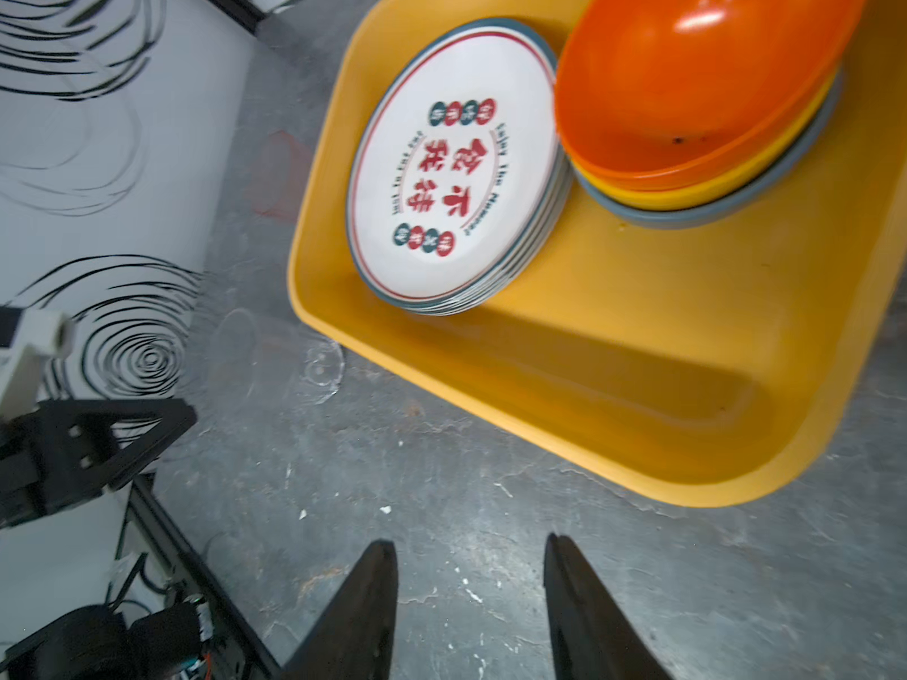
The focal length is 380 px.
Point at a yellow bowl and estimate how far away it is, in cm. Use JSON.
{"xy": [674, 199], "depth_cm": 17.1}
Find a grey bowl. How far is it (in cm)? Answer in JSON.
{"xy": [712, 211], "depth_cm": 17.5}
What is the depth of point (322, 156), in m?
0.320
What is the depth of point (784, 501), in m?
0.185
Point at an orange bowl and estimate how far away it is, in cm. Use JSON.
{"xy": [686, 81], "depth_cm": 18.0}
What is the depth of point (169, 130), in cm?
58.3
